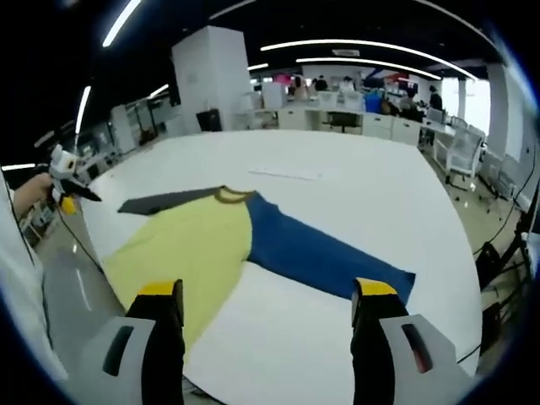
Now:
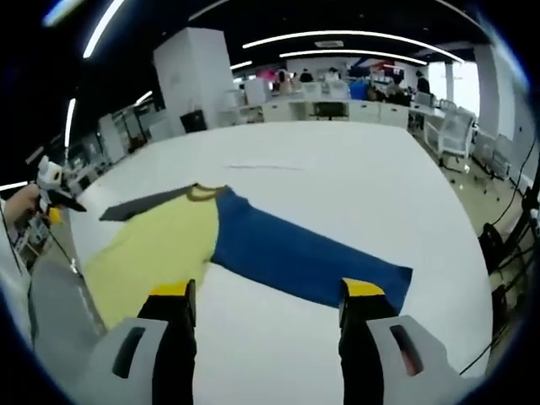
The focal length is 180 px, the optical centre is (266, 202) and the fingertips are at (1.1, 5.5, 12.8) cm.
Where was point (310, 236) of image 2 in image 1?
[331, 241]
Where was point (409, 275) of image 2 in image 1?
[412, 279]
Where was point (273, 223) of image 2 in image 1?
[302, 229]
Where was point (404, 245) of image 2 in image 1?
[409, 254]
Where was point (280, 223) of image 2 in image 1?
[308, 229]
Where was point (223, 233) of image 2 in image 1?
[256, 236]
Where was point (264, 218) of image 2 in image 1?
[294, 225]
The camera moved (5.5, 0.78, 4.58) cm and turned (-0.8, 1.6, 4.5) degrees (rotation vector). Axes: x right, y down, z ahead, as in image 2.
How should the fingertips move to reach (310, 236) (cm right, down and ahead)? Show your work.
Match in image 1: (331, 241)
Lens distortion: too large to triangulate
Estimated depth ≈ 29.0 cm
Right of the camera ≈ 7.2 cm
Down from the camera ≈ 5.6 cm
From the fingertips = (right, down, depth) - fingertips = (7.2, 5.6, 29.0) - (1.1, 5.5, 12.8) = (6.1, 0.1, 16.2) cm
Would the fingertips close on that exact spot? no
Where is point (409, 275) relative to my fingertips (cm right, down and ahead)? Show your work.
Match in image 1: (412, 279)
Lens distortion: too large to triangulate
Estimated depth ≈ 18.2 cm
Right of the camera ≈ 20.8 cm
Down from the camera ≈ 10.6 cm
From the fingertips = (right, down, depth) - fingertips = (20.8, 10.6, 18.2) - (1.1, 5.5, 12.8) = (19.7, 5.1, 5.4) cm
Would the fingertips close on that exact spot? no
